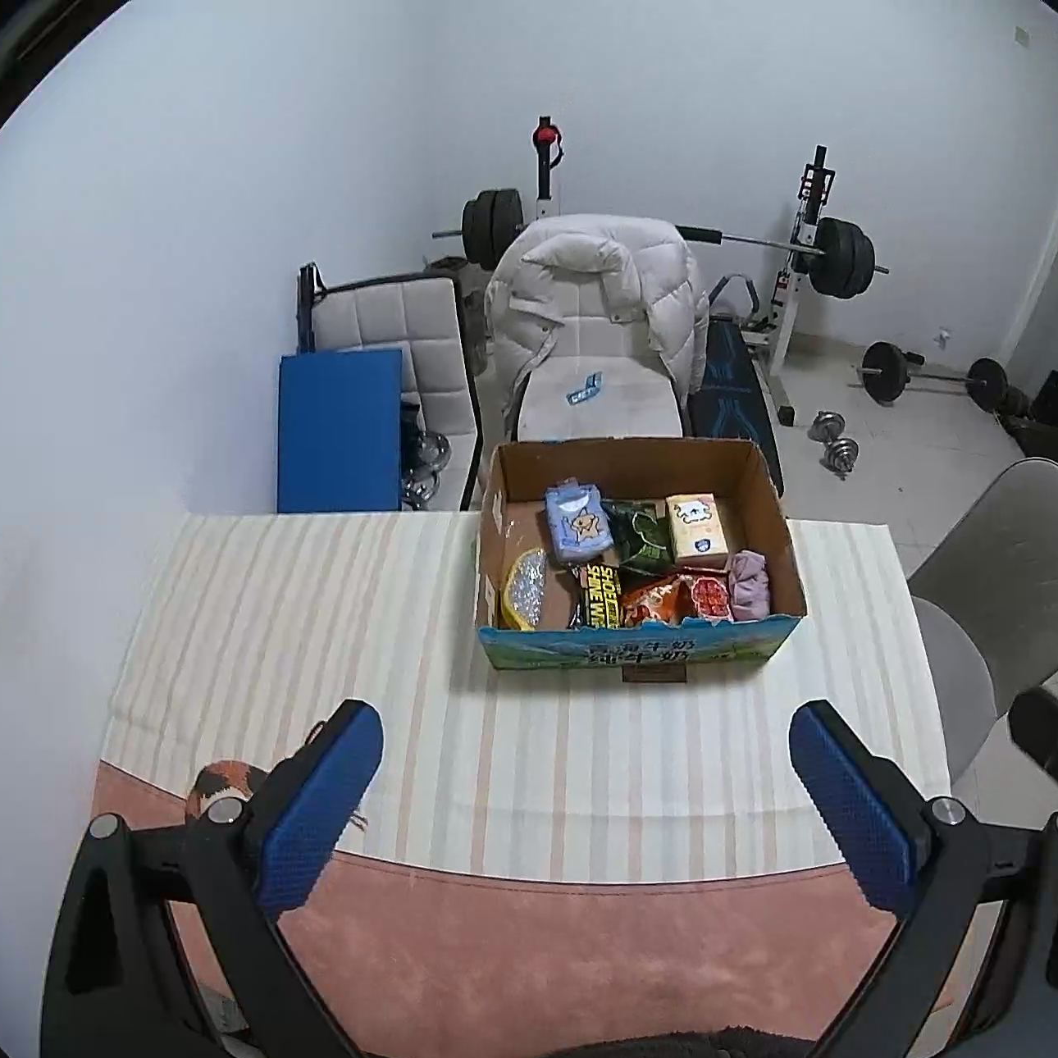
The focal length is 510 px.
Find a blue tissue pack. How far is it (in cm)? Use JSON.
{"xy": [576, 525], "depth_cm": 62.3}
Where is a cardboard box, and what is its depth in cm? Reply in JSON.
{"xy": [628, 647], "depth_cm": 50.7}
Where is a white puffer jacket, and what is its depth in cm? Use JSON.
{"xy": [665, 283], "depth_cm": 118.7}
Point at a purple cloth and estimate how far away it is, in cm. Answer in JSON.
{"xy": [750, 585], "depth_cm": 55.0}
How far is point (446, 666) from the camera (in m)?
0.561
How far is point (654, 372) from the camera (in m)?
1.352
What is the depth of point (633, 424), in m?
1.232
